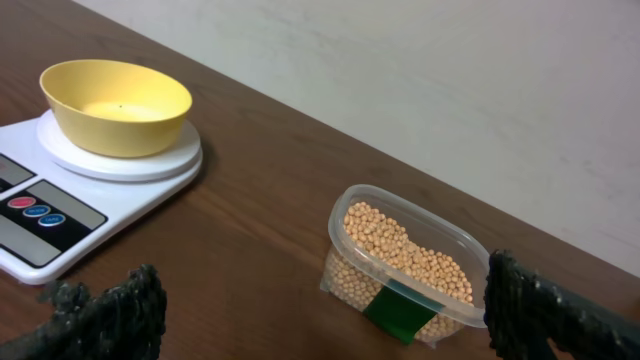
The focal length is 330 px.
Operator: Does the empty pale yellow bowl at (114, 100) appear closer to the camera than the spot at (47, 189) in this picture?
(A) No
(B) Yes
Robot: A
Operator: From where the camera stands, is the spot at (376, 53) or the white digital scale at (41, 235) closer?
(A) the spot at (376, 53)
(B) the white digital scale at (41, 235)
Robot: B
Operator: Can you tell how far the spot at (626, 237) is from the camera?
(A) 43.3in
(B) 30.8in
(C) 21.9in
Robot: C
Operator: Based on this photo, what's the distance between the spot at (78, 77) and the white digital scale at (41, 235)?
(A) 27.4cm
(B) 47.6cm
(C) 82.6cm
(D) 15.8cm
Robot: D
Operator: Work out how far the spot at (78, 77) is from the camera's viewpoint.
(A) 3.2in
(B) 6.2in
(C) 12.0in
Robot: C
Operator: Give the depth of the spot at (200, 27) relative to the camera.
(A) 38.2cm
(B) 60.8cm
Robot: B
